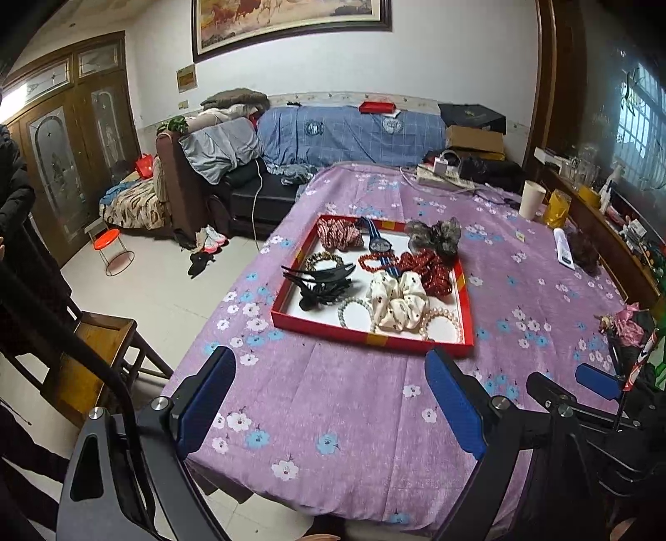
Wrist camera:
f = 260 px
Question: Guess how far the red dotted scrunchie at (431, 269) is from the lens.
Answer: about 39 cm

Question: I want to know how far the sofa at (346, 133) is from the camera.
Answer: about 164 cm

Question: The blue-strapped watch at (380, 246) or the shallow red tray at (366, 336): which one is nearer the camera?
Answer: the shallow red tray

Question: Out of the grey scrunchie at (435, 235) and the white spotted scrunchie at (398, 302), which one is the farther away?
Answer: the grey scrunchie

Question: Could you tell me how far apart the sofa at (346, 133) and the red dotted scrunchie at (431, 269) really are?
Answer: about 162 cm

